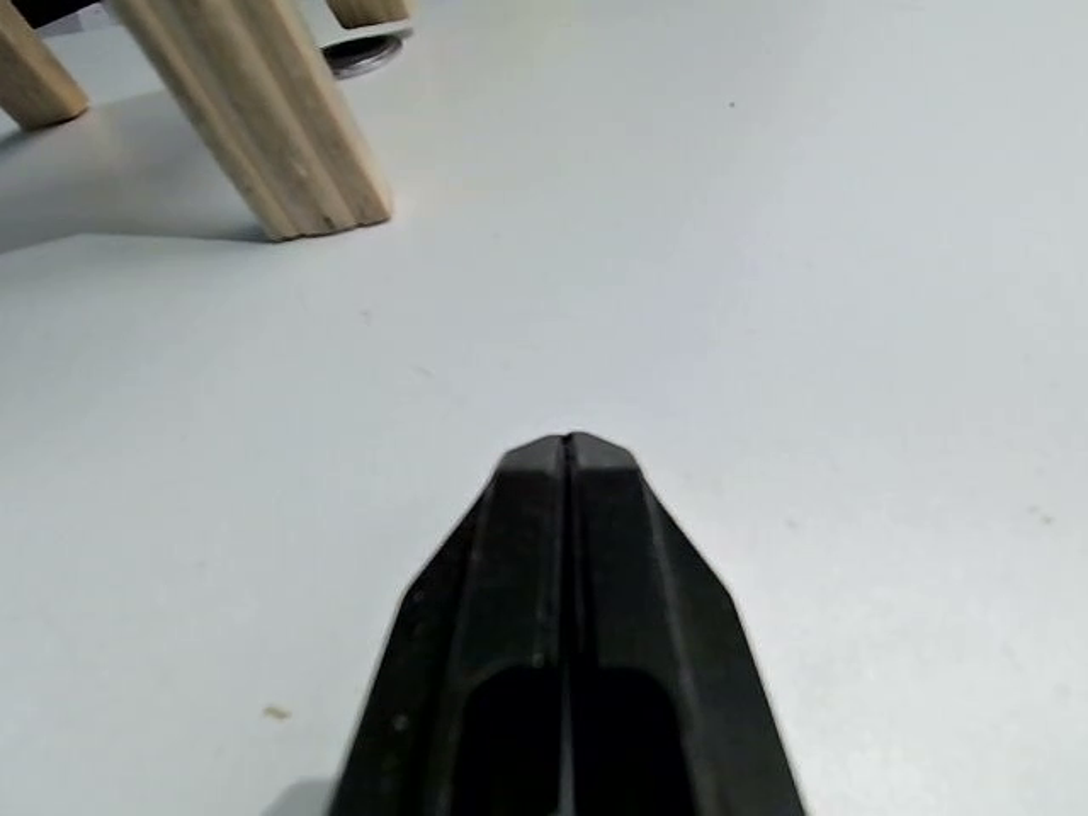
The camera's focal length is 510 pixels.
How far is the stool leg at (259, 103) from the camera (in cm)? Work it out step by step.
Actual size ≈ 4.2 cm
Edge pixels: (204, 141), (324, 59)
Apparent size = √((324 − 204)² + (141 − 59)²) = 145 px
Depth = focal length × actual size / apparent size = 510 × 4.2 / 145 = 14.8 cm
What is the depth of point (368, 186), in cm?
15.4
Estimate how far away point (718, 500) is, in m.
0.088
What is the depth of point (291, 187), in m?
0.153
